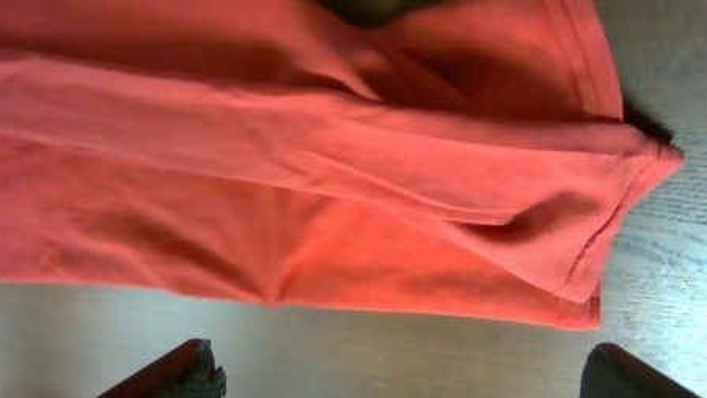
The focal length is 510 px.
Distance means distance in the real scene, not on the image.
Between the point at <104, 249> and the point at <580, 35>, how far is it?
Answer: Close to 29.3 centimetres.
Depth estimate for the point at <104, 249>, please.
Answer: It's 32.7 centimetres away.
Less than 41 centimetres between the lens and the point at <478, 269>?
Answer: Yep
